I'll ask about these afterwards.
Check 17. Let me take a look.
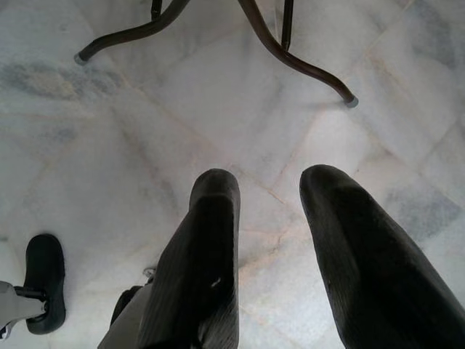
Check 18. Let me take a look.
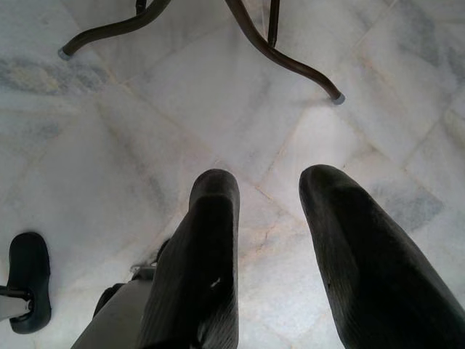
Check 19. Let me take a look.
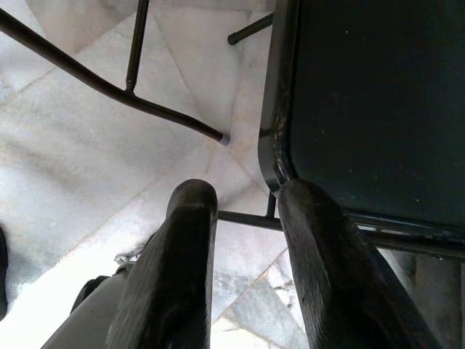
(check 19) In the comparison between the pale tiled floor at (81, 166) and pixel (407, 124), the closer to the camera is pixel (407, 124).
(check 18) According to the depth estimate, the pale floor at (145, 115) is 25.1 inches from the camera.
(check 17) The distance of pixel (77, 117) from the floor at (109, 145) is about 3.6 inches.
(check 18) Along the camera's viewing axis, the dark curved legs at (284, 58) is 24.0 inches out.
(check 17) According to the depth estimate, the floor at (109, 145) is 24.8 inches from the camera.
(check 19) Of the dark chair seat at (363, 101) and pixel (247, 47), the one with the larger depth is pixel (247, 47).
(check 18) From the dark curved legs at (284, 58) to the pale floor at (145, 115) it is 12.5 inches.
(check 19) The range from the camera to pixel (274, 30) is 11.2 inches.
